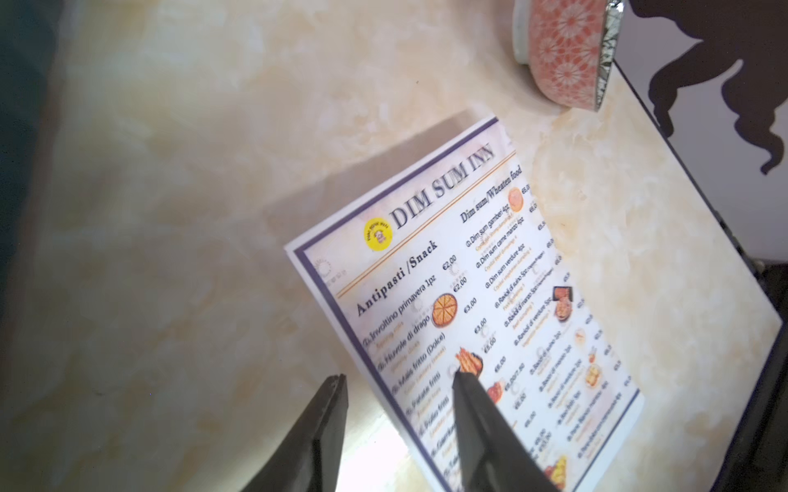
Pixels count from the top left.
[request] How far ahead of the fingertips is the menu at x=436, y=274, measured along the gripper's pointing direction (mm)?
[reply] About 64mm along the axis.
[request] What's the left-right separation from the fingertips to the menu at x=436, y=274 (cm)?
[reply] Best guess: 2.2cm to the right.
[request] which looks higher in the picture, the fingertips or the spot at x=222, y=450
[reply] In the picture, the fingertips appear higher than the spot at x=222, y=450.
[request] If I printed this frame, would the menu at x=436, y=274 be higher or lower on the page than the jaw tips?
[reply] In the frame, the menu at x=436, y=274 appears higher than the jaw tips.
